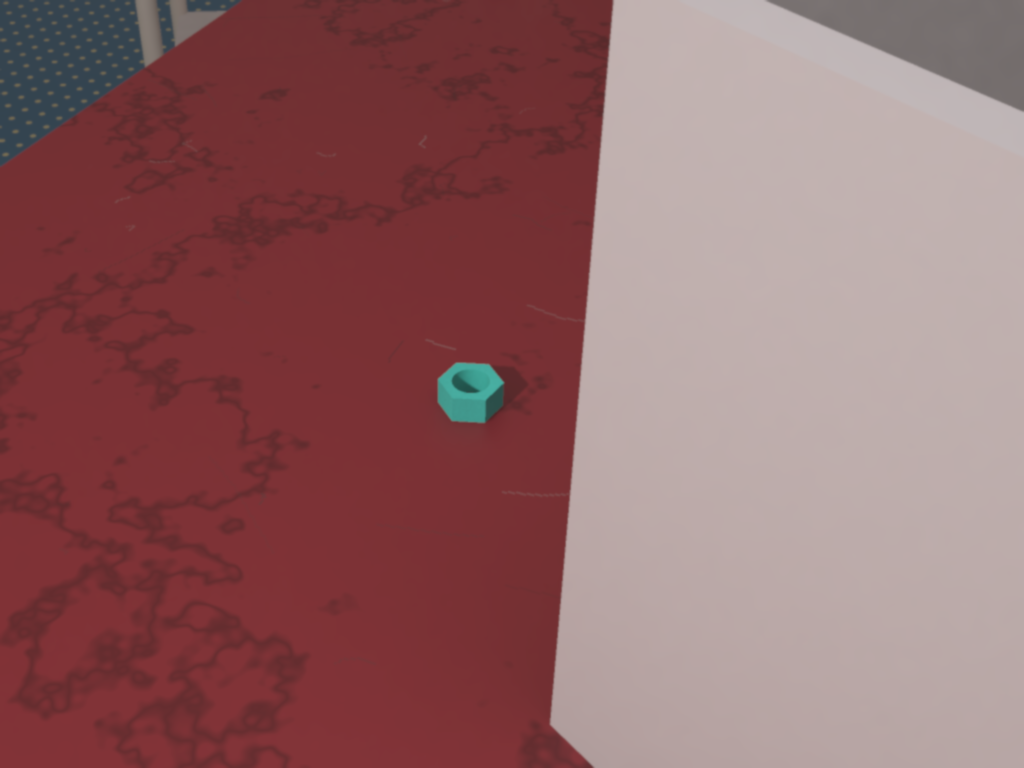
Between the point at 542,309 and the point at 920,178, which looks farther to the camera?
the point at 542,309

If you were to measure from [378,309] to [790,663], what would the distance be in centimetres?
22.4

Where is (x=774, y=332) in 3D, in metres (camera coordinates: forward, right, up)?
(0.190, 0.038, 0.007)

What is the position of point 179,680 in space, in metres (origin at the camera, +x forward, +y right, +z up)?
(0.298, -0.075, -0.067)

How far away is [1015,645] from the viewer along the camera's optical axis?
177 mm

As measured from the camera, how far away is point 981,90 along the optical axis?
0.26 m

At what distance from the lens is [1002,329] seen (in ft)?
0.52

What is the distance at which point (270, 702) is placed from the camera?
294 millimetres

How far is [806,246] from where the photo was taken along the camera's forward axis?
178mm

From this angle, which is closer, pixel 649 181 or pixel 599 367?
pixel 649 181

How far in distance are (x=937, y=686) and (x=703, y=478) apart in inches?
1.88

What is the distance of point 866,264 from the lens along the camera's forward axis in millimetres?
171

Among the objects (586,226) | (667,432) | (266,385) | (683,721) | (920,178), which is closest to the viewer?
(920,178)

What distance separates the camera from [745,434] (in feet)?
0.67

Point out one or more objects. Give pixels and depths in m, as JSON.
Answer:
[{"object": "nut", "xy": [470, 392], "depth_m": 0.382}]

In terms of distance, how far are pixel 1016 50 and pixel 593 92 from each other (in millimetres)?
291

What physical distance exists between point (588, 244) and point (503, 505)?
130 mm

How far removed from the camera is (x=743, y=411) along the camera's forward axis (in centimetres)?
20.1
